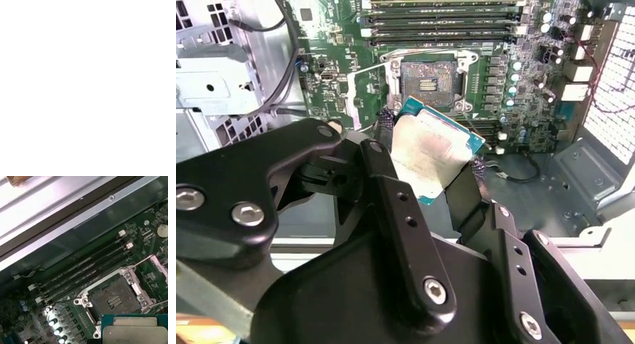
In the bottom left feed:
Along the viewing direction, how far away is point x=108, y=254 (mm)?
Point x=108, y=254 is at a depth of 340 mm.
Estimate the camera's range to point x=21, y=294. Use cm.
Point x=21, y=294 is at a depth of 36.0 cm.
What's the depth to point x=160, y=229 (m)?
The distance between the lens and point x=160, y=229 is 0.327 m.
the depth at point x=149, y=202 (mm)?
Point x=149, y=202 appears at a camera distance of 315 mm.
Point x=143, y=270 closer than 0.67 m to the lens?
Yes
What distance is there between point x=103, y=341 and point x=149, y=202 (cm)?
The real-world distance between point x=103, y=341 and point x=149, y=202 is approximately 22.4 cm.
